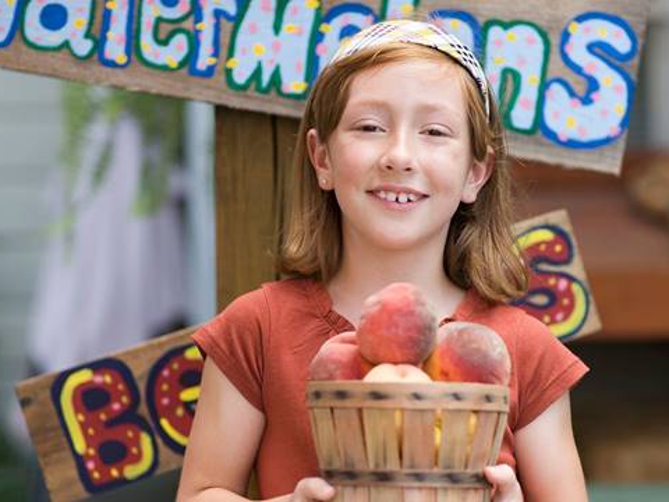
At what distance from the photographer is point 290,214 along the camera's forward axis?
2.64 metres

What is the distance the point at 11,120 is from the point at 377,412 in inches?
203

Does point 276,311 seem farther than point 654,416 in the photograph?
No

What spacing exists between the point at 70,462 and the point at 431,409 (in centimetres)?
106

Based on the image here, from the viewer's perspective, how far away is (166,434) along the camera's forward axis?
2.77m

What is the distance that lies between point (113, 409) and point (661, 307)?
2665 millimetres

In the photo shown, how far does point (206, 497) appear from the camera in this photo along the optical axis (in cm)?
234

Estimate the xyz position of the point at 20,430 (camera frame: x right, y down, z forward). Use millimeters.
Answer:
(-1283, 731, 6036)

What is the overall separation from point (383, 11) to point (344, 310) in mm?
624

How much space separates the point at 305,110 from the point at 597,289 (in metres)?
2.66

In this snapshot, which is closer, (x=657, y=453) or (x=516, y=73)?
(x=516, y=73)

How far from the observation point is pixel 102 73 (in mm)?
2739

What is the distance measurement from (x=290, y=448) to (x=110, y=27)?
2.92 ft

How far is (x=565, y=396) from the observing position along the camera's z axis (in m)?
2.35

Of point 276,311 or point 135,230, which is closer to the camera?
point 276,311

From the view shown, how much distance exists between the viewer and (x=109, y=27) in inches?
107

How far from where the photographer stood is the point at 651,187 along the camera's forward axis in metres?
5.58

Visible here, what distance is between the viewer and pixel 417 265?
7.91 ft

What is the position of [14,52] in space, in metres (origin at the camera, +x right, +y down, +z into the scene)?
(-0.59, -0.37, 2.73)

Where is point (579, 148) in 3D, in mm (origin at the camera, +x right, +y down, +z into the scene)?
(460, -192, 2758)

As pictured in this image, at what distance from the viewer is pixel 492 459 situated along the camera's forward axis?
203 cm
